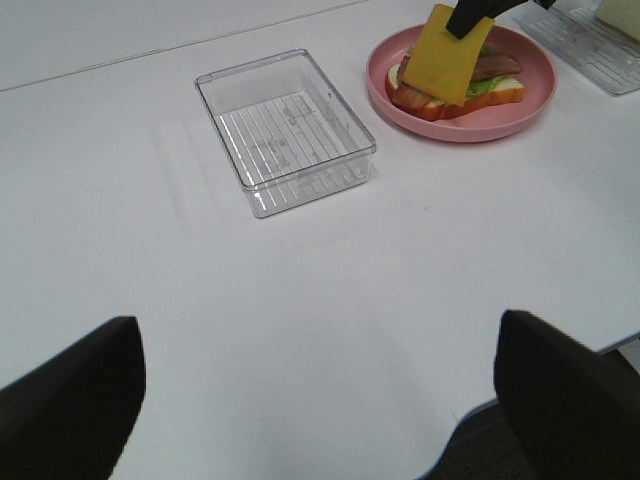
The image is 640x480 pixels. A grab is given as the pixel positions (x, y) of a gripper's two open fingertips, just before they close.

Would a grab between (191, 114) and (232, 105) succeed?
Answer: No

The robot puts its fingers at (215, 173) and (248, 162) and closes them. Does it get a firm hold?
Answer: Yes

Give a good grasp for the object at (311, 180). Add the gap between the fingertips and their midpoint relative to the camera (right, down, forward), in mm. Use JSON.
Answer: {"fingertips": [[204, 164], [249, 153]], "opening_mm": 47, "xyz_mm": [-93, -61, 508]}

